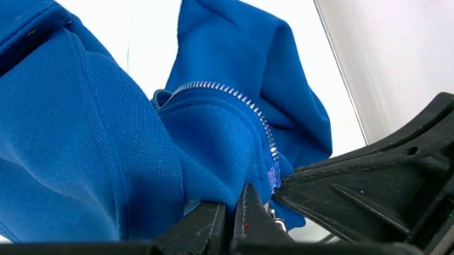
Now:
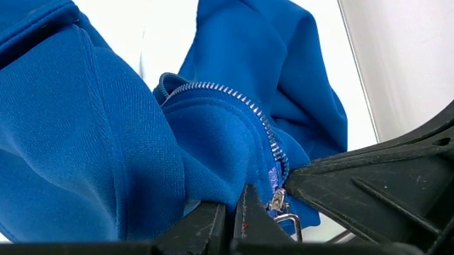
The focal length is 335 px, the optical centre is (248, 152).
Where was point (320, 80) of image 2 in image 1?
[300, 85]
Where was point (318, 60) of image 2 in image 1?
[297, 67]
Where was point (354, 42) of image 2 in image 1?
[336, 44]
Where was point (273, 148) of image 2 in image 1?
moved
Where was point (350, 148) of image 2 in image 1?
[338, 148]
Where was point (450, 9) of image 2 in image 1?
[424, 7]
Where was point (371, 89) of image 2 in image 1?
[356, 89]
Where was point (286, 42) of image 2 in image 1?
[265, 52]
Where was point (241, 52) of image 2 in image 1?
[221, 64]
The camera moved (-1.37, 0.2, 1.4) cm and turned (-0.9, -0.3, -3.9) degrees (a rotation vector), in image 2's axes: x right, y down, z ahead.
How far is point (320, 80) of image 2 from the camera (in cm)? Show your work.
Same point in image 1: (300, 85)
Lens distortion: small
Corrected for the turn = (300, 85) rotated by (0.9, 0.3, 3.9) degrees = (307, 83)
Disparity in x = 307 − 320 = -13 px
Pixels from centre = 307 − 248 = 59 px
Depth = (focal length × move right − pixels from centre × move ahead) / disparity = (335 × (-1.37) − 59 × 1.4) / (-13) = (-458.95 − 82.6) / (-13) = -541.55 / (-13) = 41.7 cm
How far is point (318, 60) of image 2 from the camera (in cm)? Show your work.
Same point in image 1: (297, 67)
Lens distortion: small
Corrected for the turn = (297, 67) rotated by (0.9, 0.3, 3.9) degrees = (305, 65)
Disparity in x = 305 − 318 = -13 px
Pixels from centre = 305 − 248 = 57 px
Depth = (focal length × move right − pixels from centre × move ahead) / disparity = (335 × (-1.37) − 57 × 1.4) / (-13) = (-458.95 − 79.8) / (-13) = -538.75 / (-13) = 41.4 cm
